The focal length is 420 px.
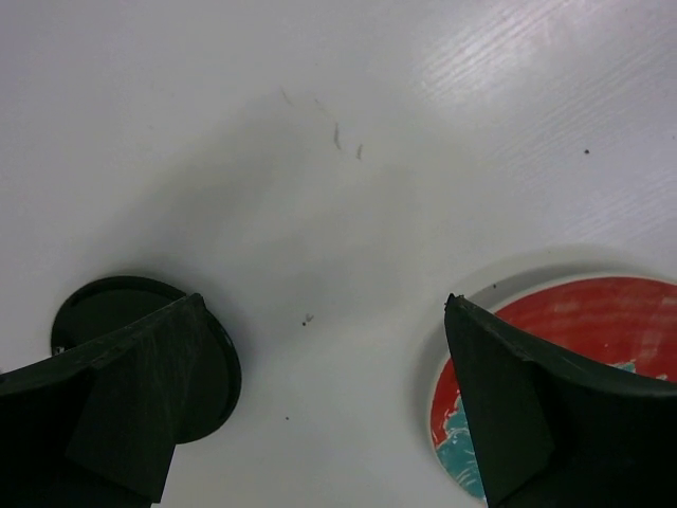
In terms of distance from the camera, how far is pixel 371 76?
245 millimetres

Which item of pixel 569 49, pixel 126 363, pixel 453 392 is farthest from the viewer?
pixel 453 392

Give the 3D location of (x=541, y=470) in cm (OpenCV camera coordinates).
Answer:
(3.9, 4.2, 8.0)

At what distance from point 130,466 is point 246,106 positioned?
214mm

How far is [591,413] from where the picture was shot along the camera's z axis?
63mm

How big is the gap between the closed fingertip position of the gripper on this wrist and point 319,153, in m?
0.14

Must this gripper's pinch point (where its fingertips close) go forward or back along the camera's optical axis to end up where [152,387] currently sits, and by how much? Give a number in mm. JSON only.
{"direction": "back", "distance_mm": 40}

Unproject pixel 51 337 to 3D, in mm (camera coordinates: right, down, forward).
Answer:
(-219, 62, 308)

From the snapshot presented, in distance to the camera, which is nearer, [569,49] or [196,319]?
[196,319]

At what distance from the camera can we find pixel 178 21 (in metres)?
0.24

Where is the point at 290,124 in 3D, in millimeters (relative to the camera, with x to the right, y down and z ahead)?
(-33, -81, 259)

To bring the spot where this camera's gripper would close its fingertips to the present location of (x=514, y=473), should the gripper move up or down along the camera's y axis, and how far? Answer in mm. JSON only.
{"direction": "down", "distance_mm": 31}

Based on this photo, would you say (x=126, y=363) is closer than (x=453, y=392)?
Yes

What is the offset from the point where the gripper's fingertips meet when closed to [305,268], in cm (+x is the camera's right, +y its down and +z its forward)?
(-2.0, -0.9, 14.3)

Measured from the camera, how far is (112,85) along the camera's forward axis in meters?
0.26

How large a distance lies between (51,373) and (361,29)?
22.9cm

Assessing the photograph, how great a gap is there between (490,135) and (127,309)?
27.4 cm

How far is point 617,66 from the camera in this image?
0.23 metres

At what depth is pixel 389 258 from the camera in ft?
0.93

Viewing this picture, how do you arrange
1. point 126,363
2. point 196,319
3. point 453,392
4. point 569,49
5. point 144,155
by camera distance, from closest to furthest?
point 126,363 < point 196,319 < point 569,49 < point 144,155 < point 453,392

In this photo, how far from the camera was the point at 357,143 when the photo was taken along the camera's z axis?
0.852 ft

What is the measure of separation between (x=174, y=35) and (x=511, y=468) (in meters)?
0.27

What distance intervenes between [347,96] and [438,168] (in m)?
0.07

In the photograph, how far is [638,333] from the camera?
274 mm

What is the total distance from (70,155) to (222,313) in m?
0.15

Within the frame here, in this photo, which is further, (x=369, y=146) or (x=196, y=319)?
(x=369, y=146)

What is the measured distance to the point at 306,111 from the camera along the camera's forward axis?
256 millimetres
